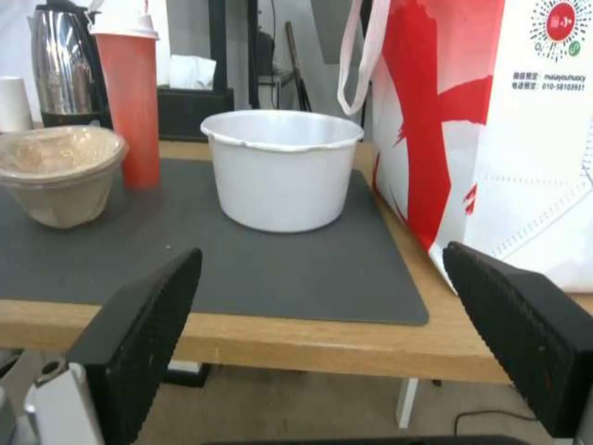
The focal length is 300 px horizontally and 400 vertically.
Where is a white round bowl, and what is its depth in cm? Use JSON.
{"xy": [283, 167], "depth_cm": 34.8}
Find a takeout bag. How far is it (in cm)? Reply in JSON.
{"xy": [488, 124], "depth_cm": 26.5}
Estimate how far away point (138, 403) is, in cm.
7.7
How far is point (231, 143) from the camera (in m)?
0.35
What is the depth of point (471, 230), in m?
0.29
